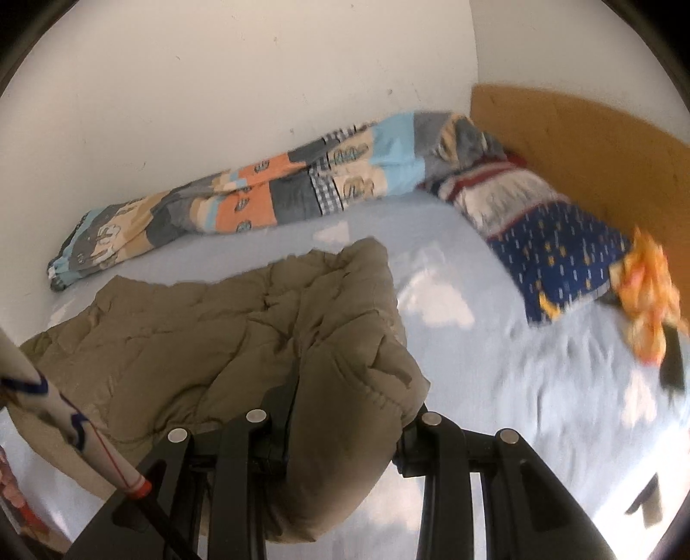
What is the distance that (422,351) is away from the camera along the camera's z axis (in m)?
0.339

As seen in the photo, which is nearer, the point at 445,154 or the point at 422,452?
the point at 422,452

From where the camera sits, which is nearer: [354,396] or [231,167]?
[354,396]

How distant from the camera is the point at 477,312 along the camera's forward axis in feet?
1.255

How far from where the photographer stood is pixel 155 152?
903 mm

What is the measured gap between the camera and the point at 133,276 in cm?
60.6

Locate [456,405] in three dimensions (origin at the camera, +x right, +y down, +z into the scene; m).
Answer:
(0.135, 0.125, 0.270)

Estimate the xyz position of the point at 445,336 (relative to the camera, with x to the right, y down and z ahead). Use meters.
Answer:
(0.148, 0.055, 0.352)

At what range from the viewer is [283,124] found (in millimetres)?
955

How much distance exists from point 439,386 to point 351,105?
3.741 ft

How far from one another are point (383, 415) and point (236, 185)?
809 millimetres

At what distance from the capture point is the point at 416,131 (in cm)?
62.1

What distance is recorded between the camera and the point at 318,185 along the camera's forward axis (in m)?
0.668

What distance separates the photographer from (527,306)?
37.9cm

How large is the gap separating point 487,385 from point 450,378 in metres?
0.051

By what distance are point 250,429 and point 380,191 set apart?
71.4 cm

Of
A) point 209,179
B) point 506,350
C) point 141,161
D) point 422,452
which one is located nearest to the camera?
point 422,452
